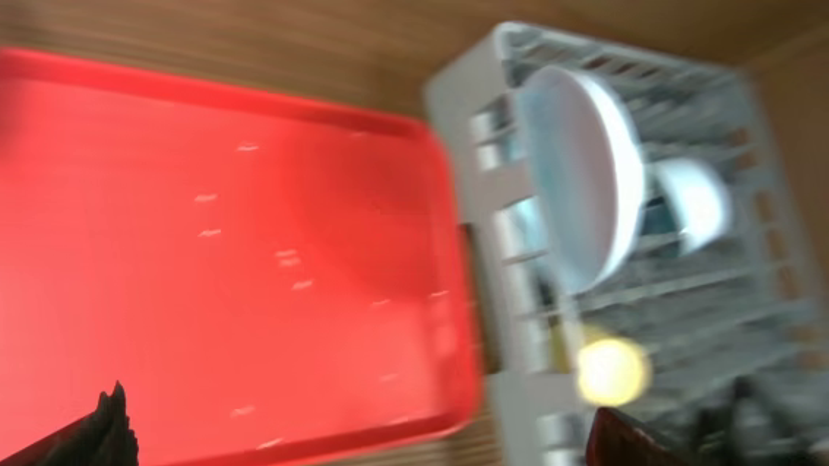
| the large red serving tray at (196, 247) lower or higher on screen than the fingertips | higher |
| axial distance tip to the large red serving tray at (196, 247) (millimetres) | 258 |
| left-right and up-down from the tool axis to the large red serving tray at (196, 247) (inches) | left by 4.9 / down by 3.0 |
